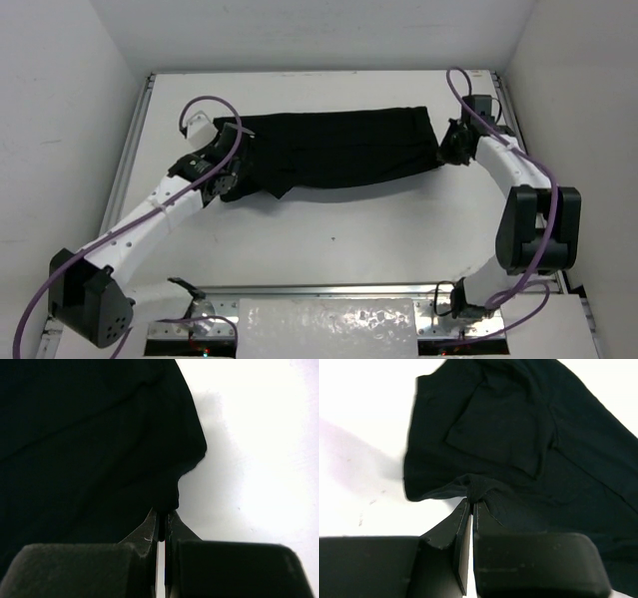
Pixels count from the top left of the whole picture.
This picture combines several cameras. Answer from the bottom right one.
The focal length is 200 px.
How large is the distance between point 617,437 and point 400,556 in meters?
0.475

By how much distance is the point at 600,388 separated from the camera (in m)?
0.381

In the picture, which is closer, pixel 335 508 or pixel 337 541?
pixel 337 541

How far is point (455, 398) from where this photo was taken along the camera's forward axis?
296 millimetres

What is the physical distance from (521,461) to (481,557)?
306 millimetres

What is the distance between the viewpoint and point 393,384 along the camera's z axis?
271mm

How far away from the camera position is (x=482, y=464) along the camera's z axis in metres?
0.314

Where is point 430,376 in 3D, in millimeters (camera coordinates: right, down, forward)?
(-73, -154, 284)

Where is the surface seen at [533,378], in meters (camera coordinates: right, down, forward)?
(0.091, -0.175, 0.329)

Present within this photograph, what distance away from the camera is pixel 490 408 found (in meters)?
0.312

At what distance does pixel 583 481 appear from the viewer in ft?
1.238

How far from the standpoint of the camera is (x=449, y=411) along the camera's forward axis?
0.295 m

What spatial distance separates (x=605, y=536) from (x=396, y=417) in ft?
1.460

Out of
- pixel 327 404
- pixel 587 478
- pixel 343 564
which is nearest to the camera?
pixel 343 564

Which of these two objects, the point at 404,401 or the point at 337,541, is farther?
the point at 404,401

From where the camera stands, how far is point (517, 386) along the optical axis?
32.3 centimetres

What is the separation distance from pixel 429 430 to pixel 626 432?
38.5cm
